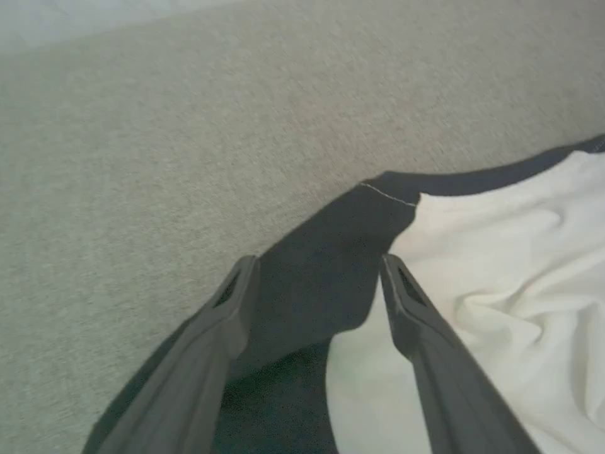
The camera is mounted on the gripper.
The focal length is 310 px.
Input: How far is it from the spot at (78,244) over to the spot at (438,277), in meters?
Output: It comes to 0.180 m.
Input: Can you see whether the spot at (175,56) or the spot at (372,179) is farther from the camera?
Output: The spot at (175,56) is more distant.
Input: Say how far the spot at (408,296) is from the spot at (175,56). Measure in meters.
Output: Looks like 0.229 m.
Input: Check the photo: how much farther is the spot at (438,277) than the spot at (408,296), in meters?
Output: The spot at (438,277) is 0.060 m farther back.
